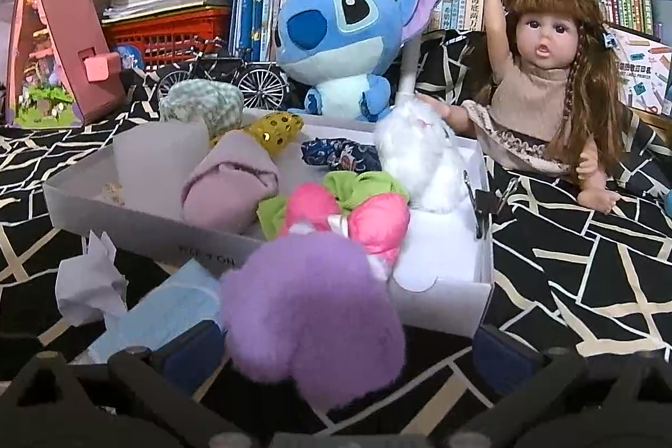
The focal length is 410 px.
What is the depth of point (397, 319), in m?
0.165
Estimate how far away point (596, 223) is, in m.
0.328
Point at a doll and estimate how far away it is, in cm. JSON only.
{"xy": [552, 118], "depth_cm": 38.6}
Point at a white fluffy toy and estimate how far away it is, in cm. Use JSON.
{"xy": [418, 150], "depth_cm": 27.4}
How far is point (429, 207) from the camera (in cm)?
29.5
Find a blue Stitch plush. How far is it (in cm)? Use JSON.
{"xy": [342, 31], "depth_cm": 37.2}
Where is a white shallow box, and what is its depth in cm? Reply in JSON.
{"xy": [442, 279], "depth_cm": 18.6}
